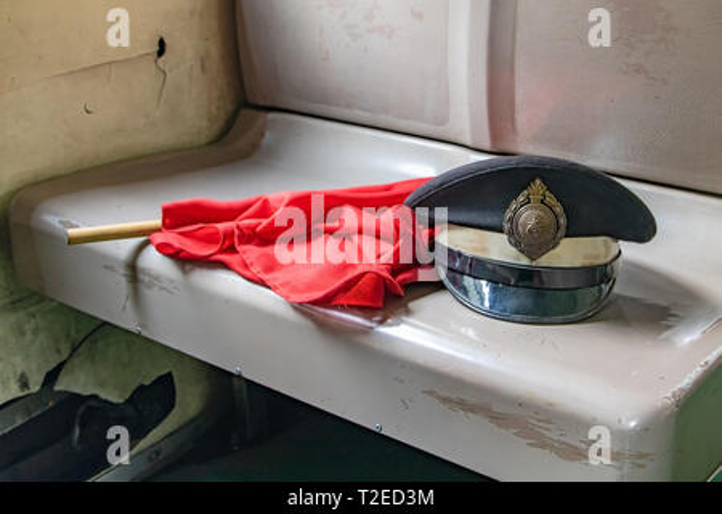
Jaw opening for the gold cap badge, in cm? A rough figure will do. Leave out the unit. 6
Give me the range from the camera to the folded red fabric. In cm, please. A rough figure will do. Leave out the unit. 142
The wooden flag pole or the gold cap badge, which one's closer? gold cap badge
